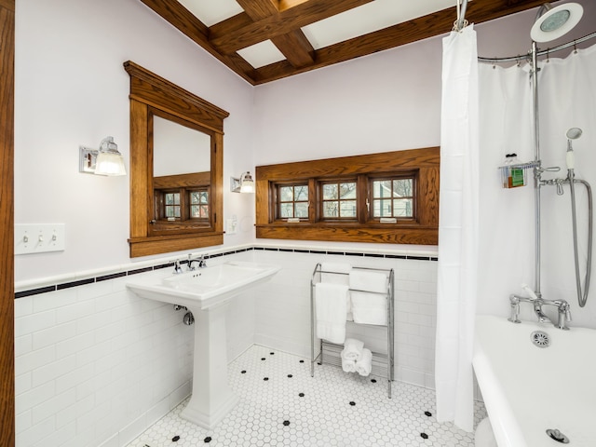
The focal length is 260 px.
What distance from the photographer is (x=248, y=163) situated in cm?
249

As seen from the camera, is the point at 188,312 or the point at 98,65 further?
the point at 188,312

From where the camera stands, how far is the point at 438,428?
157cm

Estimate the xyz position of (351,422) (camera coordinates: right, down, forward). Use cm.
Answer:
(33, 123, 162)

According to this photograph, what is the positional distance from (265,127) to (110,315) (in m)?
1.93

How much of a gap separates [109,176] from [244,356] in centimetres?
183

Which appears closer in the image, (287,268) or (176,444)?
(176,444)

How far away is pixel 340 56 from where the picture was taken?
2.11m

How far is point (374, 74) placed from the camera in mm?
2064

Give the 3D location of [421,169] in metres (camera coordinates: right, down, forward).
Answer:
(0.91, -0.40, 1.92)

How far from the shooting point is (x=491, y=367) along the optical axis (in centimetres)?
119

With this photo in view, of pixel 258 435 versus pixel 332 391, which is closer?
pixel 258 435

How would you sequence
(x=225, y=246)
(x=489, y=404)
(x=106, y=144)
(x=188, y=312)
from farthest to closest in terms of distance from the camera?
(x=225, y=246)
(x=188, y=312)
(x=106, y=144)
(x=489, y=404)

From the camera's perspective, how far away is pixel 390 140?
6.63 ft

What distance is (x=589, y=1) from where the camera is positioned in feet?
5.04

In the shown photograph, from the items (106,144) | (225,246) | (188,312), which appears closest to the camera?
(106,144)

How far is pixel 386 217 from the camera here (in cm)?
214

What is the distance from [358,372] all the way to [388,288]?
0.75 metres

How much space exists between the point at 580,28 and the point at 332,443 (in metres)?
2.83

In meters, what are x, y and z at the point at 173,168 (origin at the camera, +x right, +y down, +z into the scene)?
(-0.84, -0.38, 1.77)

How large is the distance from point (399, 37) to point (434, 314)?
6.67ft

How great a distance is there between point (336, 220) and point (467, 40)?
4.72 feet

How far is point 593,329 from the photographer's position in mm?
1478
